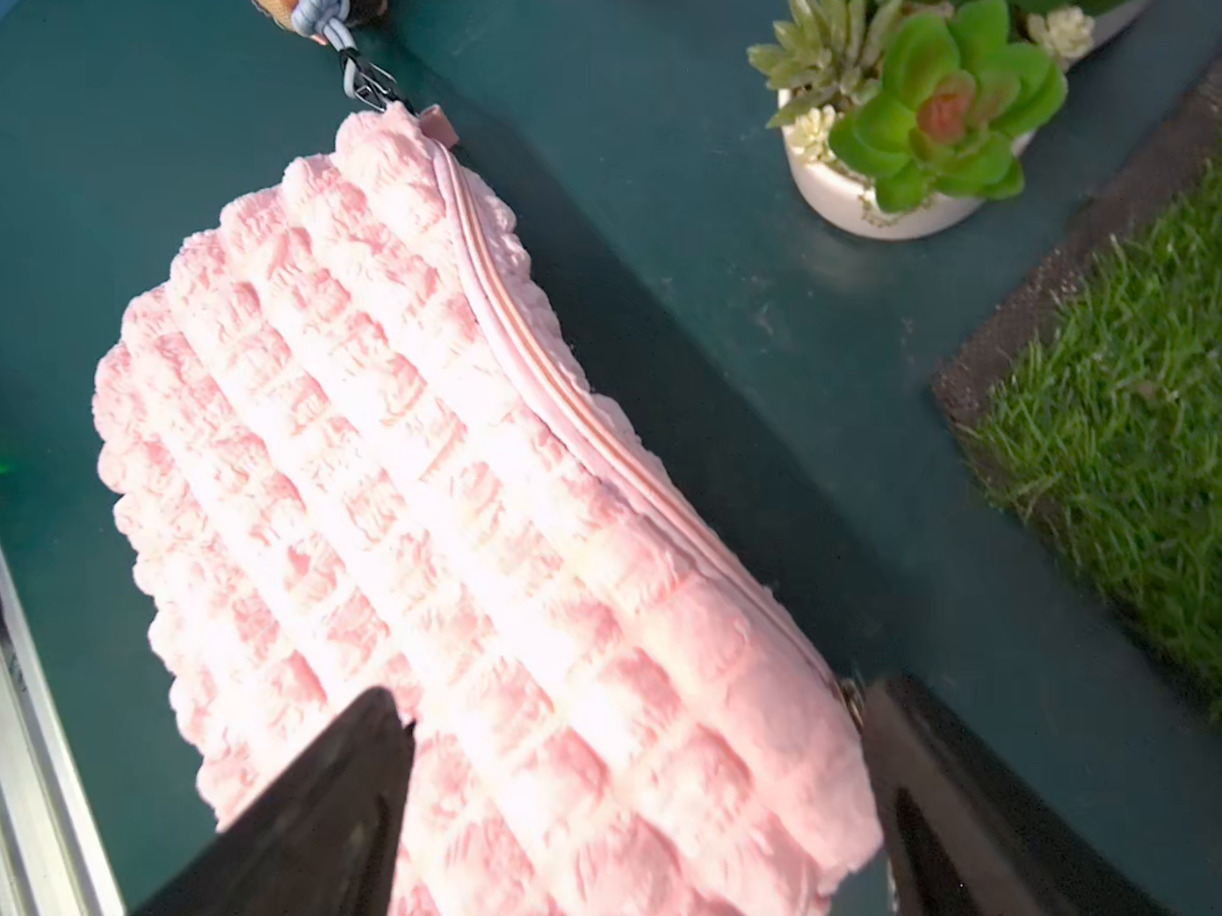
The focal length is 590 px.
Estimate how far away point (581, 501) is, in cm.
16.1
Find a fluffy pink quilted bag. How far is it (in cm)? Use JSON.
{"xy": [394, 512], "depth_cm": 18.1}
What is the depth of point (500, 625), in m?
0.165
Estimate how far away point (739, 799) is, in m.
0.141
